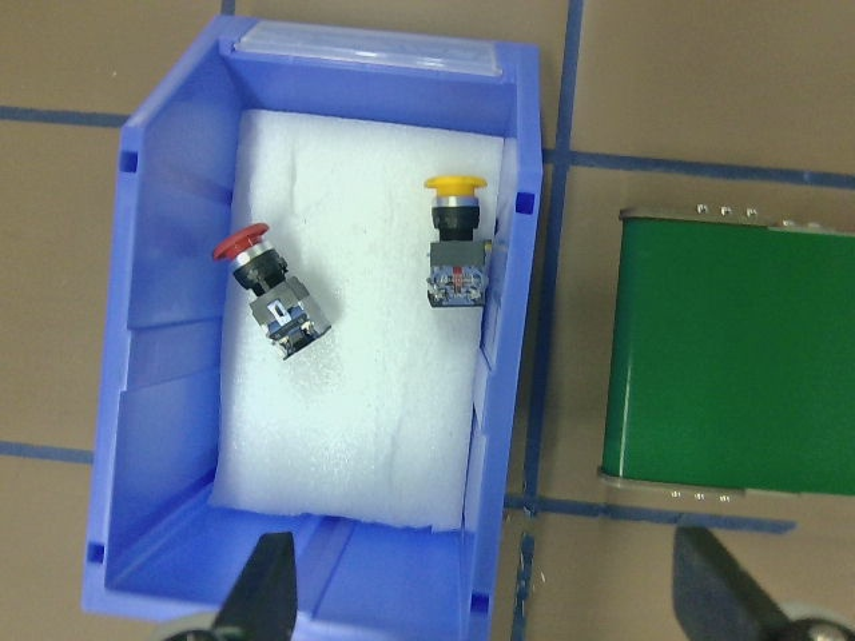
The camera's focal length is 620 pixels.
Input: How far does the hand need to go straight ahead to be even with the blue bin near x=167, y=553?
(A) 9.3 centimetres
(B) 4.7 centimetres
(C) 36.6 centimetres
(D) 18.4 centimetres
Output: D
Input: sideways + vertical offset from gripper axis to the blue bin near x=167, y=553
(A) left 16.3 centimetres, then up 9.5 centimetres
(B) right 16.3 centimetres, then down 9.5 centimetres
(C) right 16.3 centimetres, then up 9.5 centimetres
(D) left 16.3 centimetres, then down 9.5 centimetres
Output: D
